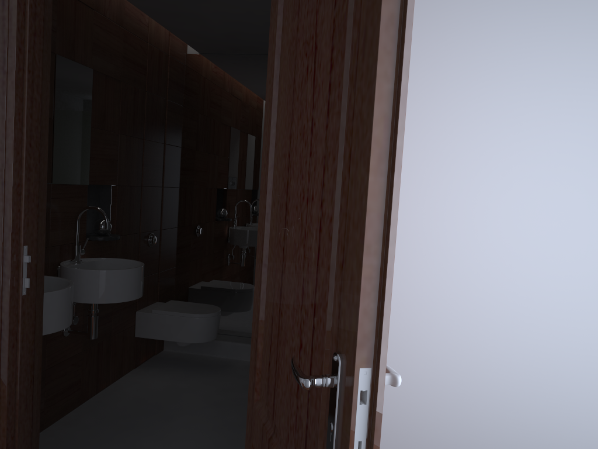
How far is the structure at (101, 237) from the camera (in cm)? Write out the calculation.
Endpoints: (87, 237), (119, 238)
Physical size ≈ 19.4 cm
Apparent size = √((119 − 87)² + (238 − 237)²) = 32 px
Focal length ≈ 520 px
Depth = focal length × physical size / apparent size = 520 × 19.4 / 32 = 315.2 cm
